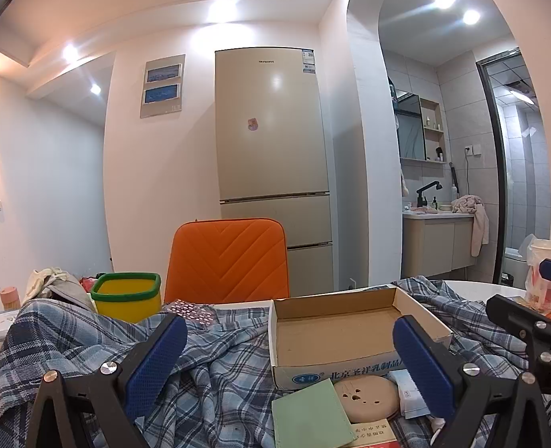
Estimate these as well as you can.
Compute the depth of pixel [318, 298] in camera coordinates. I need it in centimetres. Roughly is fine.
Roughly 42 centimetres.

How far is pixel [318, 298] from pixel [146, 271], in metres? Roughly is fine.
Roughly 1.55 metres in a straight line.

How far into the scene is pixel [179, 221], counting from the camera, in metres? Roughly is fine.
Somewhere near 1.57 metres.

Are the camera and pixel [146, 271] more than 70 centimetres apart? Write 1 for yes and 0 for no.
1

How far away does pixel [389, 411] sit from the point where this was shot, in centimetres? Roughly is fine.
Approximately 16 centimetres.

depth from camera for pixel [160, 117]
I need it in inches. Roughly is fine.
It's about 59 inches away.

